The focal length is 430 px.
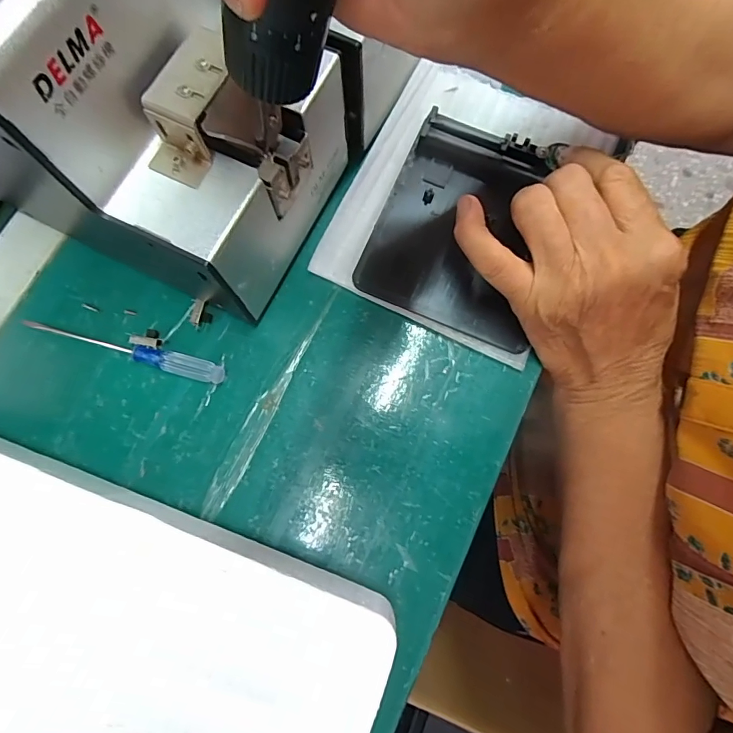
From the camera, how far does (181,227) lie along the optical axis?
190mm

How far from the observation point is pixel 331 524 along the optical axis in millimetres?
238

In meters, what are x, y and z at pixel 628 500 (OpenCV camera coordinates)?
(0.146, 0.074, 0.242)

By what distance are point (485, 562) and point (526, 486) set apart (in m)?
0.125

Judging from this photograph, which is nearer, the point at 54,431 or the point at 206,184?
the point at 206,184

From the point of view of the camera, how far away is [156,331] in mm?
258

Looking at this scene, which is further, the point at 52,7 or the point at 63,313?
the point at 63,313

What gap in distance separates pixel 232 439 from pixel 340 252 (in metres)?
0.128

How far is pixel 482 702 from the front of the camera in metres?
0.453

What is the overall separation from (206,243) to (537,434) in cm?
30.0

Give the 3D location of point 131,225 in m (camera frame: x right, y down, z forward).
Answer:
(-0.102, -0.061, 0.189)

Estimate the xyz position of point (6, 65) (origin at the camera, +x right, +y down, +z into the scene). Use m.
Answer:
(-0.113, -0.095, 0.136)

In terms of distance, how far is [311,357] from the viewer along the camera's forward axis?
26.0 cm

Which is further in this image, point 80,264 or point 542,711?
point 542,711

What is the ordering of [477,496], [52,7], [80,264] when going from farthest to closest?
[80,264], [477,496], [52,7]

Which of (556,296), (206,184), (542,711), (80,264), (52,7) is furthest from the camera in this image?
(542,711)

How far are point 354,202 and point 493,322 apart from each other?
11.3 cm

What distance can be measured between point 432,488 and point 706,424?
0.463ft

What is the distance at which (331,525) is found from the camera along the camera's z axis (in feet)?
0.780

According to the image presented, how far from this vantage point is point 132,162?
0.635 feet

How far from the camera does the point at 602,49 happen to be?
0.170 meters

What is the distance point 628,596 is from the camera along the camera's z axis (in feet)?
0.790

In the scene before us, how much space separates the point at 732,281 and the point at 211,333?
284mm
